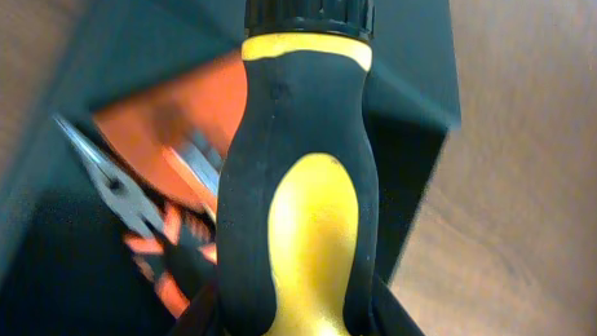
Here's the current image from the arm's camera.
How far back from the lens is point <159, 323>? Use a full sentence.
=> In camera coordinates, point <159, 323> has a depth of 10.0 in.
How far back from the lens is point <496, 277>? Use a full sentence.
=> In camera coordinates, point <496, 277> has a depth of 18.8 in.
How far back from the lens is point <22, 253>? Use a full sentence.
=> In camera coordinates, point <22, 253> has a depth of 8.2 in.
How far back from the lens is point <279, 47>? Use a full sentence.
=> In camera coordinates, point <279, 47> has a depth of 2.9 in.
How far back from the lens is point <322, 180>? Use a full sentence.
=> In camera coordinates, point <322, 180> has a depth of 3.0 in.
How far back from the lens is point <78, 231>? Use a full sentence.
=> In camera coordinates, point <78, 231> has a depth of 8.6 in.
